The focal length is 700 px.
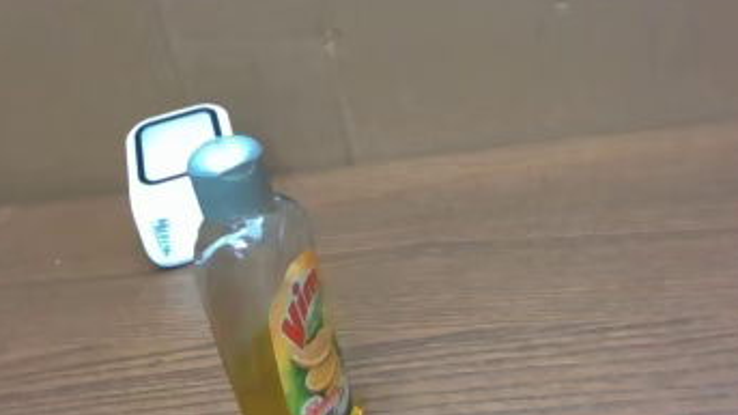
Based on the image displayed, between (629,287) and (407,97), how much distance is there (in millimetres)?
277

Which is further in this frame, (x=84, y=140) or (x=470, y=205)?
(x=84, y=140)

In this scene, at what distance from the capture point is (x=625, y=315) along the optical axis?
15.61 inches

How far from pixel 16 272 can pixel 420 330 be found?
0.384 metres

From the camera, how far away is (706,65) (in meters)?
0.570

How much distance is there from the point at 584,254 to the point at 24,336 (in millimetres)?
396

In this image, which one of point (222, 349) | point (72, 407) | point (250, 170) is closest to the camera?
point (250, 170)

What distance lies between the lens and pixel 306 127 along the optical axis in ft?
2.145

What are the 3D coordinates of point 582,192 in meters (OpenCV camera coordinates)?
(0.156, -0.011, 0.528)

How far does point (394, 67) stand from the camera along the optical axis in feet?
2.006

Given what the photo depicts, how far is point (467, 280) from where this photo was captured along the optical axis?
1.492 ft

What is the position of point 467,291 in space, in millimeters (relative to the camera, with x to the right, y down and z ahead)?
(61, 52, 442)

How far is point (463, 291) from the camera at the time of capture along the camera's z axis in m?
0.443

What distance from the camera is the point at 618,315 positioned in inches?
15.63

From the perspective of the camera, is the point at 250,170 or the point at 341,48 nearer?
the point at 250,170

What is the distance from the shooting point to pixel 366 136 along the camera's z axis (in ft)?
2.127

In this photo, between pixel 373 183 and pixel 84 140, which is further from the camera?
pixel 84 140

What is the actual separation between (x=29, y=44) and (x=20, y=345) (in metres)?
0.328

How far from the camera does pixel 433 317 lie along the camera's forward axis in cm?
42.6

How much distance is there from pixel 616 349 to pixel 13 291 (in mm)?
464

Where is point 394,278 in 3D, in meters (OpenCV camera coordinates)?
(0.016, 0.047, 0.470)

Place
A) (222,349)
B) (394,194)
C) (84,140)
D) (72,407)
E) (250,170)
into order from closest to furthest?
(250,170)
(222,349)
(72,407)
(394,194)
(84,140)

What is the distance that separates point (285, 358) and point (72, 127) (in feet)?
1.674
